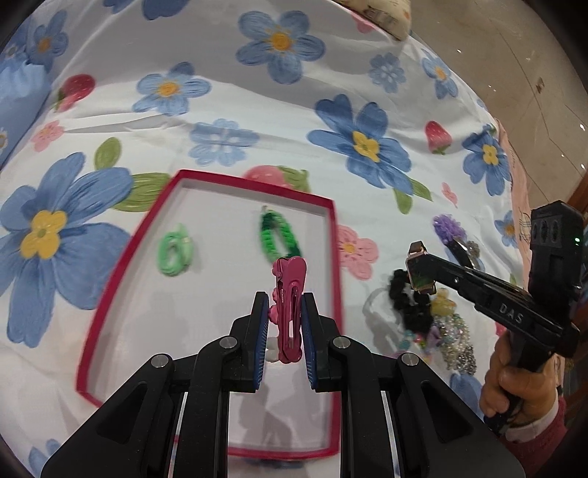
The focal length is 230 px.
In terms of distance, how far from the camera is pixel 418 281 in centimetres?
18.5

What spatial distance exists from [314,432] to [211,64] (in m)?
0.551

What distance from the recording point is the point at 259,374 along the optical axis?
68 mm

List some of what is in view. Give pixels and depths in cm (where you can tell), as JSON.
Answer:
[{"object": "red-rimmed white tray", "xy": [333, 257], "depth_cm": 24.7}, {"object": "pale green hair tie", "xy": [175, 250]}, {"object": "magenta hair clip", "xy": [289, 305], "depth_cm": 11.5}, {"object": "black scrunchie", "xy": [405, 299], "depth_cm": 23.7}, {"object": "dark green braided bracelet", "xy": [279, 235]}, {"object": "yellow clip", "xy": [443, 303], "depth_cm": 25.1}]

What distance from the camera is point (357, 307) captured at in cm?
23.7

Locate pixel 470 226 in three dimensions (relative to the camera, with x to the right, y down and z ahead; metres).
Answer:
(0.544, -0.045, 0.495)

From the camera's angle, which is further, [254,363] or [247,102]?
[247,102]

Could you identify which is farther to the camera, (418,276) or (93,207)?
(93,207)

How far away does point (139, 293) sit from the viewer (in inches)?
7.22

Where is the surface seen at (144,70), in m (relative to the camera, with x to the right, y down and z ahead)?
(-0.270, -0.332, 0.283)

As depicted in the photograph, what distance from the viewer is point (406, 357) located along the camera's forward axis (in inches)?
2.41

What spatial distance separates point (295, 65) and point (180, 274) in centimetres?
42.5

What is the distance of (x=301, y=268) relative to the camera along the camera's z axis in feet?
0.400

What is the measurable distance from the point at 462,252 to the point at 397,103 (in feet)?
1.291

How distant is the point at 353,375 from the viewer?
0.057 m

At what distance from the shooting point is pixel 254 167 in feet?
1.071

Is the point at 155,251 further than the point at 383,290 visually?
No
